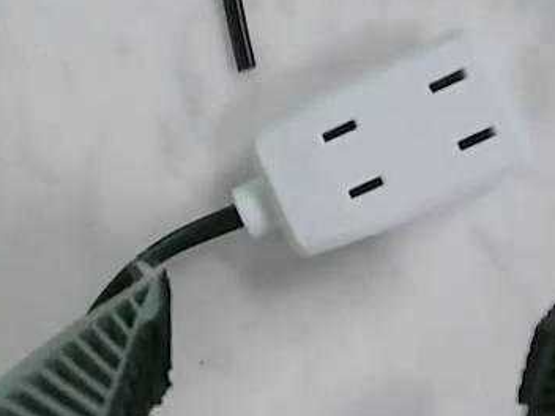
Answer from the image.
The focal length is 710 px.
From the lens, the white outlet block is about 5.2 inches away.
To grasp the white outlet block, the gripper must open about 1.1 inches.
